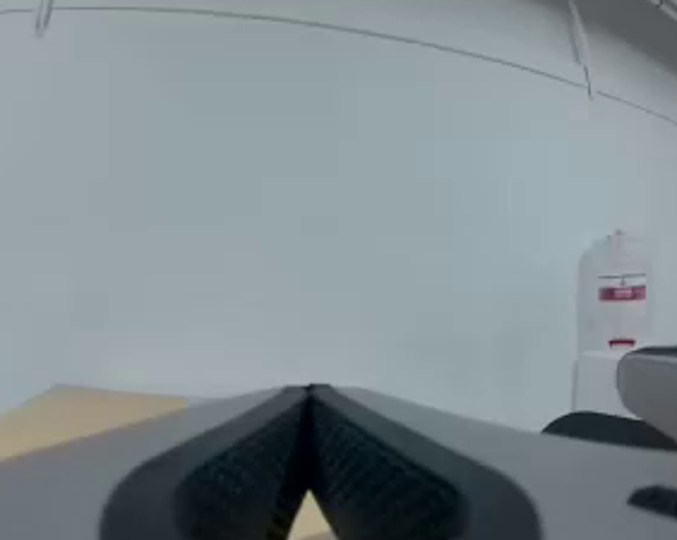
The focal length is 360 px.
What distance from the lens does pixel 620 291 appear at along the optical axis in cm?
123.0

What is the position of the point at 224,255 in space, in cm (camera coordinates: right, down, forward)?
(-34.3, -3.9, 105.6)

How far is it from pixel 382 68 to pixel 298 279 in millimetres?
825

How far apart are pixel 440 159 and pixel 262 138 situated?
0.64 m

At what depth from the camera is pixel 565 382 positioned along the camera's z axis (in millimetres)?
1393

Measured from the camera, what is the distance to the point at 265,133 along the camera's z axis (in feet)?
3.55

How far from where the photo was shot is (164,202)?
1.00 metres

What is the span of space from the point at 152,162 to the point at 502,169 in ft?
4.19

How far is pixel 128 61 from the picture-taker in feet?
3.10

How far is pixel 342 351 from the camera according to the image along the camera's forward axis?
115.5 centimetres

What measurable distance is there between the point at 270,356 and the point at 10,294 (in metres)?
0.84

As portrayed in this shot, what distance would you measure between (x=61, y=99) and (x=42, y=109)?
7.4cm

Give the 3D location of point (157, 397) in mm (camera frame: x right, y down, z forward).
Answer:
(-519, 386, 972)

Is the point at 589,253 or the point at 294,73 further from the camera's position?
the point at 589,253

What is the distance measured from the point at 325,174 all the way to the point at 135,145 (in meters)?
0.61

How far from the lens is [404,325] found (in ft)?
3.98

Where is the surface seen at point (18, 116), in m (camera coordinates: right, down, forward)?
(-1.043, -0.474, 0.848)

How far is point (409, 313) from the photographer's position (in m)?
1.22

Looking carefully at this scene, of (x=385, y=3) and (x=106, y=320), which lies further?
(x=385, y=3)

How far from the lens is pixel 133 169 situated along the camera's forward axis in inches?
38.25

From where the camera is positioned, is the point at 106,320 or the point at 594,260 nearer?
the point at 106,320
